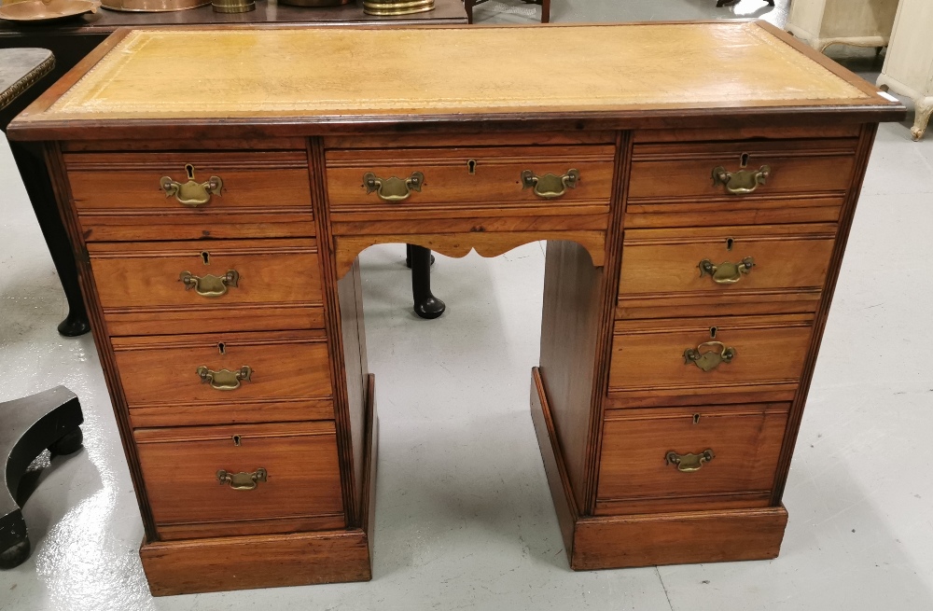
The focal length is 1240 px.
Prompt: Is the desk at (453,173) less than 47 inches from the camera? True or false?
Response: False.

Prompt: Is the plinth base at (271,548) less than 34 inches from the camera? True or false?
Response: False.

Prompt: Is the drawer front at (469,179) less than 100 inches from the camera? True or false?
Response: True.

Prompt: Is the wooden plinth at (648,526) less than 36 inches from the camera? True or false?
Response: False.

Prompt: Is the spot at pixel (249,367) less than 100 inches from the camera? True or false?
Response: True.

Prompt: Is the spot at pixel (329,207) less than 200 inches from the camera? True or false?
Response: True.

